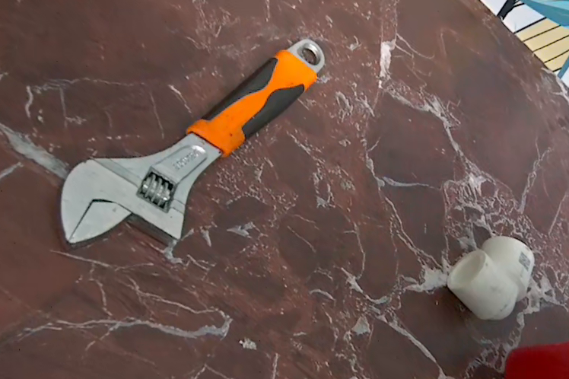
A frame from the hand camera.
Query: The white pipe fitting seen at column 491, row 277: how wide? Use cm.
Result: Approximately 4.5 cm.
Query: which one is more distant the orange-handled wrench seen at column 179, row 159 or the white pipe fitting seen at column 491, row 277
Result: The white pipe fitting.
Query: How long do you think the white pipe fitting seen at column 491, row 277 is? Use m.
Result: Approximately 0.063 m.
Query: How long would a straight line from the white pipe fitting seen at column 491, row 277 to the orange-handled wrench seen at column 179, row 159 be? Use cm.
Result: Approximately 21.5 cm.
